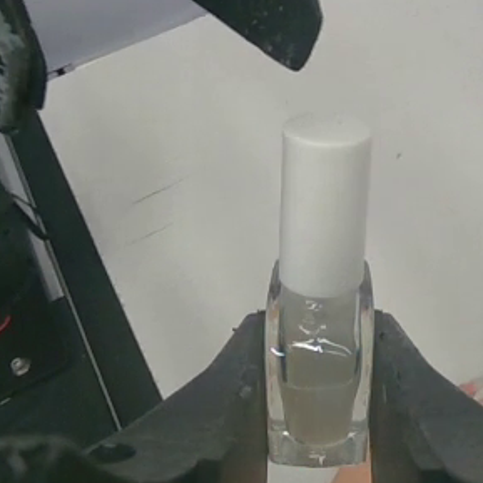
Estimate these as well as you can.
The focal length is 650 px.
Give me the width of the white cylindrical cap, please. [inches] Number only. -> 0.6
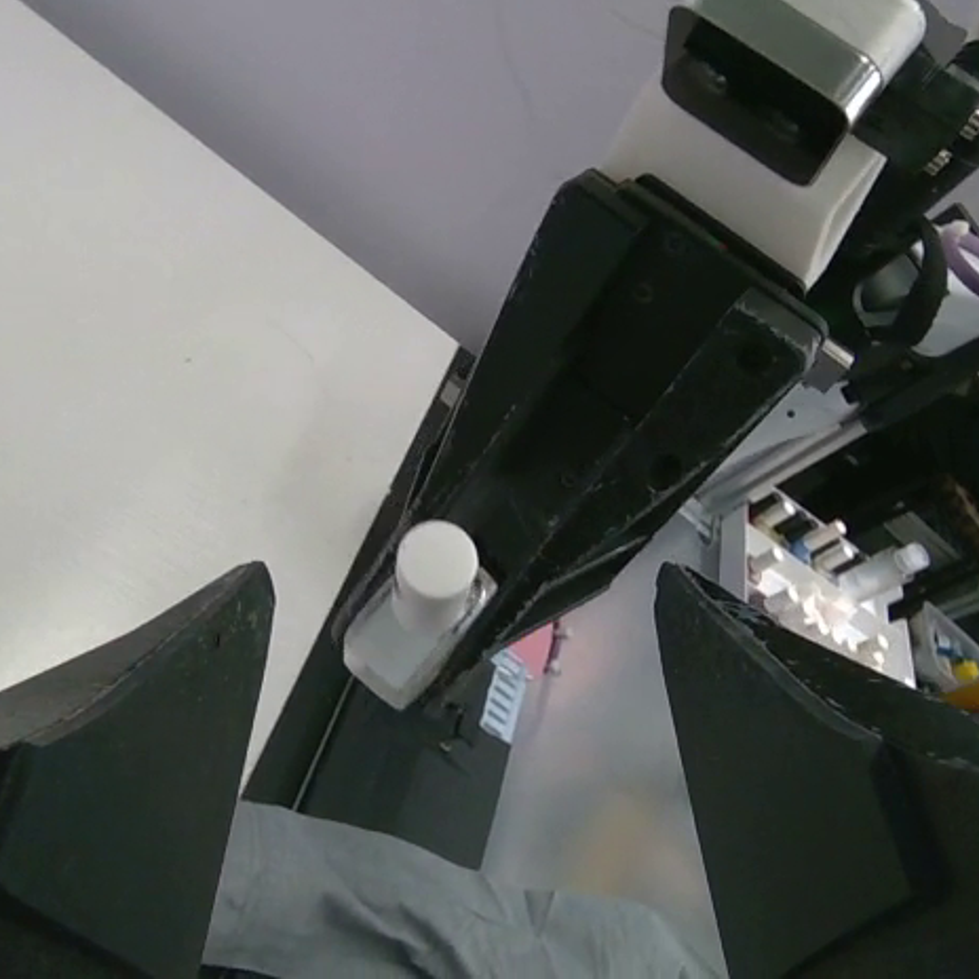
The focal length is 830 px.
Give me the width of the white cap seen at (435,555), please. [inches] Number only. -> 0.6
